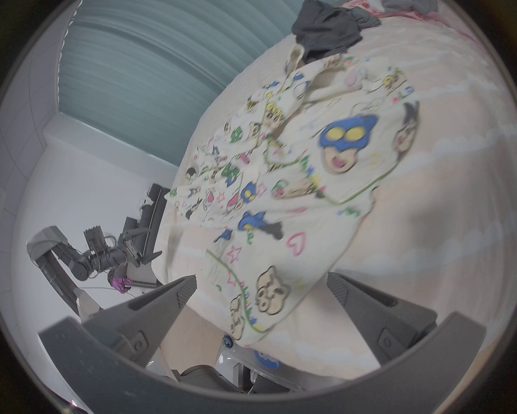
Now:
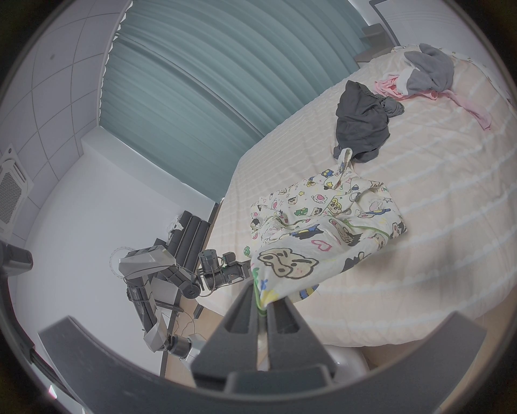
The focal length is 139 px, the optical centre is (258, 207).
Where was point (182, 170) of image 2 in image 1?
[146, 140]
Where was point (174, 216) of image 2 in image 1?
[144, 191]
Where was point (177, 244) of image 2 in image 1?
[148, 220]
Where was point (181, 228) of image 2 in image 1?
[151, 202]
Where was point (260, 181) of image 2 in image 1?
[210, 129]
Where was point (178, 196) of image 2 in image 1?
[144, 169]
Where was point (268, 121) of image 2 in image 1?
[232, 71]
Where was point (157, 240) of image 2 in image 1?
[128, 219]
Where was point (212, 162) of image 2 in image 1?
[175, 126]
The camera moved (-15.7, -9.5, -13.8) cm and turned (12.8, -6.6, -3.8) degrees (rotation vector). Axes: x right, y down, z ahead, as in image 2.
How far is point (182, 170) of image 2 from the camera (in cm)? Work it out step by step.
Match in image 1: (146, 140)
Lens distortion: too large to triangulate
Depth ≈ 221.5 cm
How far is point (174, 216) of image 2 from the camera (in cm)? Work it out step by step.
Match in image 1: (144, 191)
Lens distortion: too large to triangulate
Depth ≈ 222.7 cm
